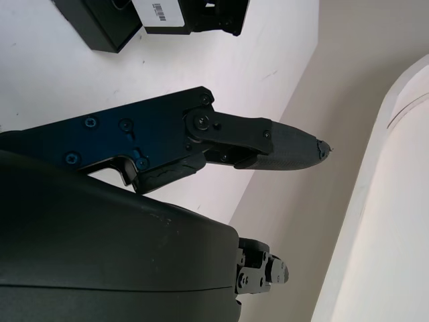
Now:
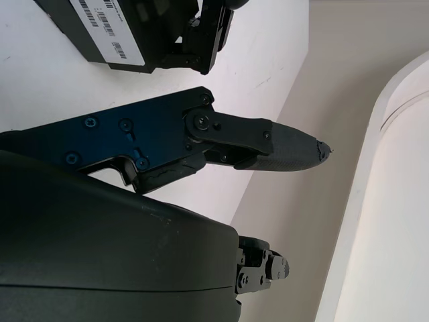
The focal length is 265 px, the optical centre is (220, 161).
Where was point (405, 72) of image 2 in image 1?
[416, 68]
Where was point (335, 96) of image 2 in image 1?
[343, 92]
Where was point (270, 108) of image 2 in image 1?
[276, 102]
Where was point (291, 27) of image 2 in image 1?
[300, 19]
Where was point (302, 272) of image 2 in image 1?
[303, 267]
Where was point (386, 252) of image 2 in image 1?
[388, 250]
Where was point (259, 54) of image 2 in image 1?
[265, 46]
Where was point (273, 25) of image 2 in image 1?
[281, 17]
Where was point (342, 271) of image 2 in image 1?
[343, 267]
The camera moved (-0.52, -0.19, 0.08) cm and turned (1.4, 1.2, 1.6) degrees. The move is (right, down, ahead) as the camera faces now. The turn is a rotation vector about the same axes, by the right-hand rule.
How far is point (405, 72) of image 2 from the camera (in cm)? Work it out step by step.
Match in image 1: (416, 68)
Lens distortion: small
Without the rotation = (416, 68) rotated by (-1.4, -1.2, -1.6) degrees = (403, 71)
Disparity in x = 403 - 405 = -2 px, too small to triangulate
Depth ≈ 77.4 cm
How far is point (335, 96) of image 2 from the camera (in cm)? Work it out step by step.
Match in image 1: (343, 92)
Lens distortion: small
Without the rotation = (343, 92) rotated by (-1.4, -1.2, -1.6) degrees = (334, 96)
Disparity in x = 334 - 335 = -1 px, too small to triangulate
Depth ≈ 94.5 cm
